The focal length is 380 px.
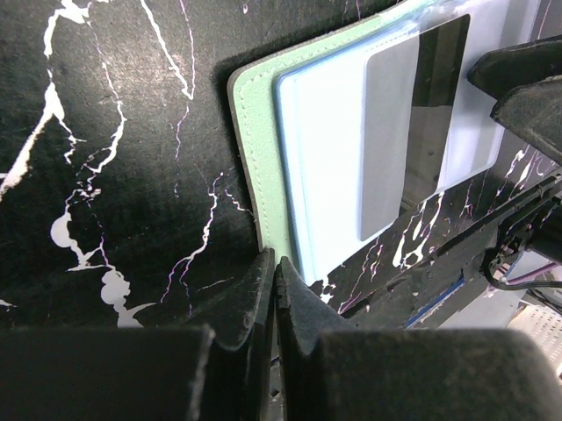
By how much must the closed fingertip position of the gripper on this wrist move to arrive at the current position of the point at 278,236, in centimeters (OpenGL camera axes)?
(0.2, 0.9, 0.4)

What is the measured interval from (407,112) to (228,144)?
0.078m

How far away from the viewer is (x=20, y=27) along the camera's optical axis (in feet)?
0.233

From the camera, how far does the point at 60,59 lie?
3.04 inches

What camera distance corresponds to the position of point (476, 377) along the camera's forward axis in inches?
1.22

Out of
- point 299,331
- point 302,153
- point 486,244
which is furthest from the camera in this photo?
point 486,244

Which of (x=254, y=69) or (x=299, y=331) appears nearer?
(x=299, y=331)

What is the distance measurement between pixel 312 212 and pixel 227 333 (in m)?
0.079

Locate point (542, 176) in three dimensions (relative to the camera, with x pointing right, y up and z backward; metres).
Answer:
(0.261, 0.034, -0.377)

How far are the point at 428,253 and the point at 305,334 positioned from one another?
0.742 feet

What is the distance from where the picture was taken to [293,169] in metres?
0.128

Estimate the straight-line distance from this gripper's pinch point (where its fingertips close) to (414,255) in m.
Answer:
0.143

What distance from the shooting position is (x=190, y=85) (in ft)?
0.322

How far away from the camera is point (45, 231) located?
9.2cm

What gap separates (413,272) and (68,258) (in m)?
0.231

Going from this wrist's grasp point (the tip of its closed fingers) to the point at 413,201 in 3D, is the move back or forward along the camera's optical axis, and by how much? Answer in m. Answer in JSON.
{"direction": "forward", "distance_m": 0.043}

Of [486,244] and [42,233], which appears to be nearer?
[42,233]

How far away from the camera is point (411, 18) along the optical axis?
0.437 ft

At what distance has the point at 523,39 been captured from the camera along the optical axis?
0.194 m

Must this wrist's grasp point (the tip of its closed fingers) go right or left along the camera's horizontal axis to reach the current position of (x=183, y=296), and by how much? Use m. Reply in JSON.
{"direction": "left", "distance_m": 0.031}

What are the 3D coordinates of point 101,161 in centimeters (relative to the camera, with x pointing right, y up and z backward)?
(-4.4, 1.2, -9.3)

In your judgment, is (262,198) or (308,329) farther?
(262,198)

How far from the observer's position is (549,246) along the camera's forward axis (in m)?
0.408

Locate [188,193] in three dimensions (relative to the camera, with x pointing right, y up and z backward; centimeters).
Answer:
(-2.8, 0.5, -11.4)

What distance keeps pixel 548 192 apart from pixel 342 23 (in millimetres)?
409

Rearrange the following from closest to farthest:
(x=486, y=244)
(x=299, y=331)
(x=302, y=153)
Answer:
(x=299, y=331), (x=302, y=153), (x=486, y=244)

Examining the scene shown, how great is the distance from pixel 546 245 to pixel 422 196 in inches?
12.09
